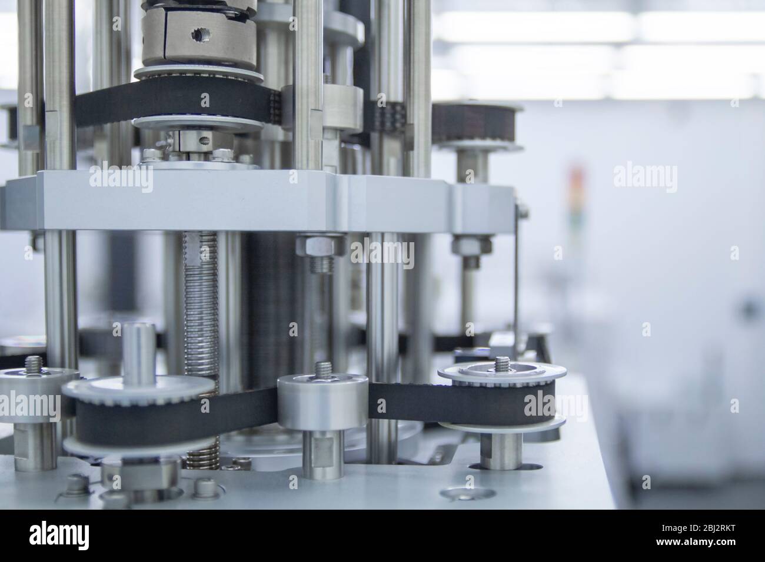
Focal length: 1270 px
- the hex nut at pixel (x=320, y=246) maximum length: 19 millimetres
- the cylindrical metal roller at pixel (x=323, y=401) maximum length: 34 millimetres
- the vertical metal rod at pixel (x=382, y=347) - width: 12 millimetres
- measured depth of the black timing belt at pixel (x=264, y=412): 477 millimetres
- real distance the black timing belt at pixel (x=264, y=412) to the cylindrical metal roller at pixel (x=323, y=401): 24 millimetres
